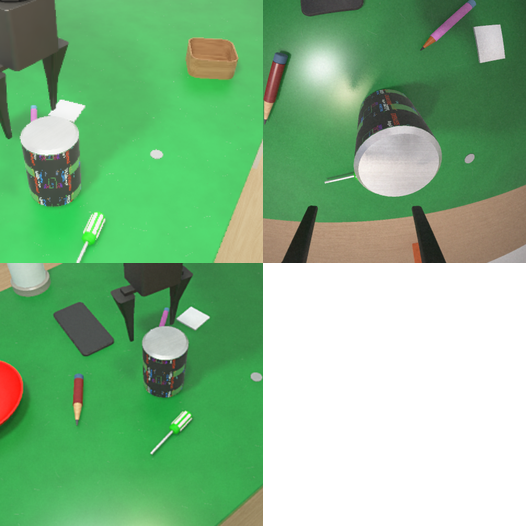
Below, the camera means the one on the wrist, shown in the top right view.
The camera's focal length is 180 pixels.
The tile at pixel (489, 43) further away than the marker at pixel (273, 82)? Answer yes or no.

Yes

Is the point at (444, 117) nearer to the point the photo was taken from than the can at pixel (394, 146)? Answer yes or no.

No

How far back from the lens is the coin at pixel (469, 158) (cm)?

Depth: 29.2 centimeters.

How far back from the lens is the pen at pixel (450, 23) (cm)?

17.9 centimeters.

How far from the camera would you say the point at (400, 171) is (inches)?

The camera is 5.5 inches from the point at (400, 171).

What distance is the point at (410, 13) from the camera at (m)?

Roughly 0.177 meters.

